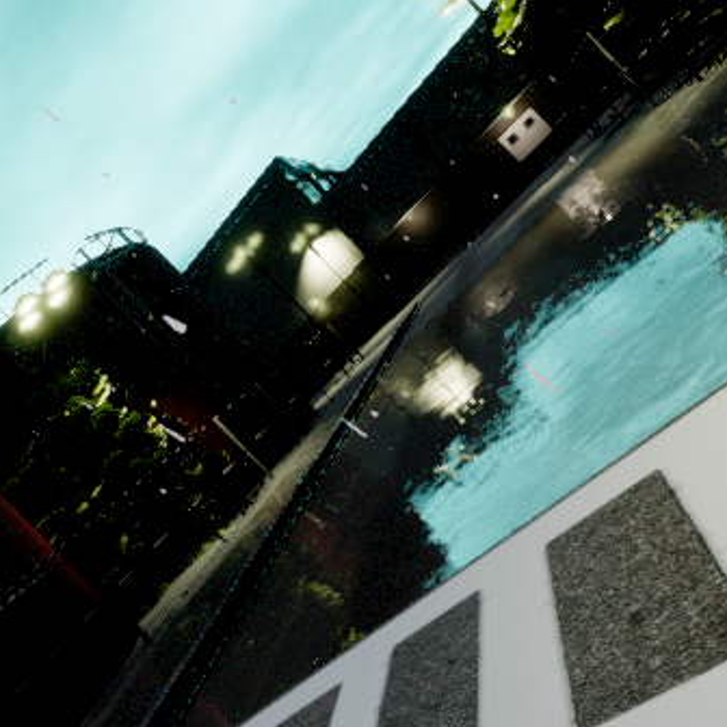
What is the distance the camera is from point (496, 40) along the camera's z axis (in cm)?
5559

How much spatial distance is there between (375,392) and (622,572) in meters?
18.6

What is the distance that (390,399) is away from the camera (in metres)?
18.0

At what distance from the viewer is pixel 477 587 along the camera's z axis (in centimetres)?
504

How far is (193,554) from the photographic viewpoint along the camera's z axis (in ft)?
82.5

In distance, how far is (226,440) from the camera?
29484 mm

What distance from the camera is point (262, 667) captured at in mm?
7205

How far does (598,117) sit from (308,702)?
5575 cm

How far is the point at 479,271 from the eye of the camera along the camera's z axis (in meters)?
29.2

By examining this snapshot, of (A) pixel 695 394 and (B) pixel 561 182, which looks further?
(B) pixel 561 182

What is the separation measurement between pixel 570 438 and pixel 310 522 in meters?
7.05

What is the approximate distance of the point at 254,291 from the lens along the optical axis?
61.8 meters

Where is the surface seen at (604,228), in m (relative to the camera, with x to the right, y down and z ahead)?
(4.17, -2.28, 14.01)

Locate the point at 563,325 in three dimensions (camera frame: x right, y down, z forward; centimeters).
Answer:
(254, -40, 998)

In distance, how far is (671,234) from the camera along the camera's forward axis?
9604 millimetres

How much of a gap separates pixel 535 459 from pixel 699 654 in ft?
11.2

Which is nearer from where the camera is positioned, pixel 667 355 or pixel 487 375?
pixel 667 355

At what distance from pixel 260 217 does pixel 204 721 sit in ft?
184

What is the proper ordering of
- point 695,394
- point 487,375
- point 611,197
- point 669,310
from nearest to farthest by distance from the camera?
1. point 695,394
2. point 669,310
3. point 487,375
4. point 611,197

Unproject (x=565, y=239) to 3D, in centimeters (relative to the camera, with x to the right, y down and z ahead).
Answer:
(427, -257, 1699)

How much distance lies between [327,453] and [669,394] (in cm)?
1311

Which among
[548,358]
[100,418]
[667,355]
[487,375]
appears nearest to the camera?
[667,355]

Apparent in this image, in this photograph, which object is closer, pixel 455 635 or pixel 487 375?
pixel 455 635
